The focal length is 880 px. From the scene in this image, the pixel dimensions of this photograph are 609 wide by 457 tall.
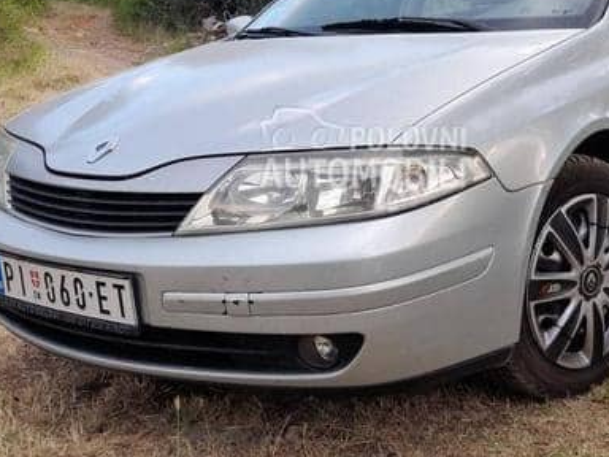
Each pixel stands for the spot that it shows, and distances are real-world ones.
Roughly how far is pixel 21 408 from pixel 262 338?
993 mm

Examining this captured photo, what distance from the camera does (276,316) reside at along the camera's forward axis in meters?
1.95

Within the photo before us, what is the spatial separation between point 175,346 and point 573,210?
1.10 meters

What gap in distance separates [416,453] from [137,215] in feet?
3.02

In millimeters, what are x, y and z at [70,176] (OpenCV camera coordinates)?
(-579, -131, 2218)

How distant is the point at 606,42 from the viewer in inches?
98.1

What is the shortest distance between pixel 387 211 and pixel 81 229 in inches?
30.4

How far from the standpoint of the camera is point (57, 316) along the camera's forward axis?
227 cm

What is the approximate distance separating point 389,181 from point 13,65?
39.5 feet

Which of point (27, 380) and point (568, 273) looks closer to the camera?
point (568, 273)

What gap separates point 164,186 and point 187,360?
0.42 m

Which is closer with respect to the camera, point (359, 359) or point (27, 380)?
point (359, 359)

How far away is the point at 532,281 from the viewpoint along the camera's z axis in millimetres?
2231

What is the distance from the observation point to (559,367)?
236 centimetres

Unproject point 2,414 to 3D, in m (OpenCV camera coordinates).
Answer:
(-0.85, 0.52, 2.60)

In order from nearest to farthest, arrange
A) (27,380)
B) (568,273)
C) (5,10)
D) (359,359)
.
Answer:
(359,359), (568,273), (27,380), (5,10)

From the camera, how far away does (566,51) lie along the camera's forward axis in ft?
7.71

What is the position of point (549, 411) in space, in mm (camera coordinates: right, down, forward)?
(657, 488, 2361)

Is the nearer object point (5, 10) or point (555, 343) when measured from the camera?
point (555, 343)

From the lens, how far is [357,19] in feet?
9.71

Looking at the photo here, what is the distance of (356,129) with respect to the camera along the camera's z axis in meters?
2.01

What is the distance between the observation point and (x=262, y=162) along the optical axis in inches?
78.6

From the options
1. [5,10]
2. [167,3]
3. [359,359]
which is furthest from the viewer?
[167,3]
